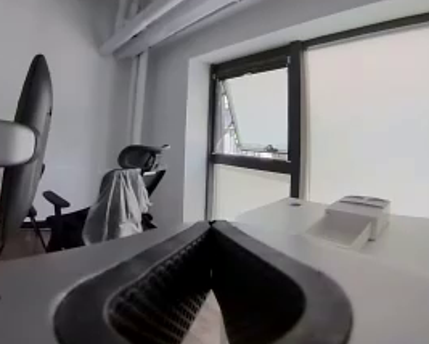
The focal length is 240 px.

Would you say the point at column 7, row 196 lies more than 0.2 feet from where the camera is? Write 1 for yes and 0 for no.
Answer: 1
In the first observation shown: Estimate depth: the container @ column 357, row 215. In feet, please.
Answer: 2.6
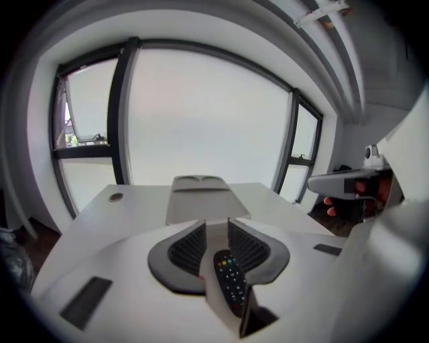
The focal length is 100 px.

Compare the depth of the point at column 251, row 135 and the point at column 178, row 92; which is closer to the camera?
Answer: point at column 178, row 92
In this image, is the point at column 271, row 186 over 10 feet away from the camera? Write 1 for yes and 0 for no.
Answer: 0
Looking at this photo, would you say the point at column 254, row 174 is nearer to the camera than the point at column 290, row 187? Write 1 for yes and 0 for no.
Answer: 1
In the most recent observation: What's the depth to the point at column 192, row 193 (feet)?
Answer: 0.9
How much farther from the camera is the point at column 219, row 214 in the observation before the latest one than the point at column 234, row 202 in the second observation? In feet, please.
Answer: 6.8
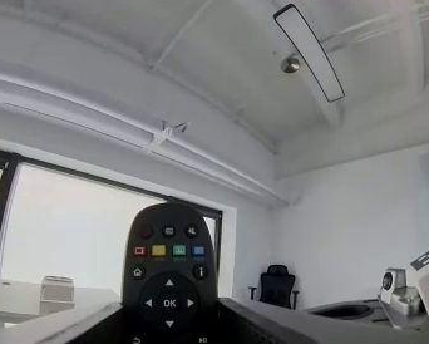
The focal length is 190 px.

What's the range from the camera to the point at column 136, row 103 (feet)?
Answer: 5.7
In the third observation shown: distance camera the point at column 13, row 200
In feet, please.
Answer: 3.4
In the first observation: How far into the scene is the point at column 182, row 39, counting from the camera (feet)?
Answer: 6.7
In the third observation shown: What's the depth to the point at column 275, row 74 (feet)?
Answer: 8.0
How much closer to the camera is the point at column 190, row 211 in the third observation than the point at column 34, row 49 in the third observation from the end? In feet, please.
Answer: 6.1
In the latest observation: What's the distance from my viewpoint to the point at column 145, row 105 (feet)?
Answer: 6.0
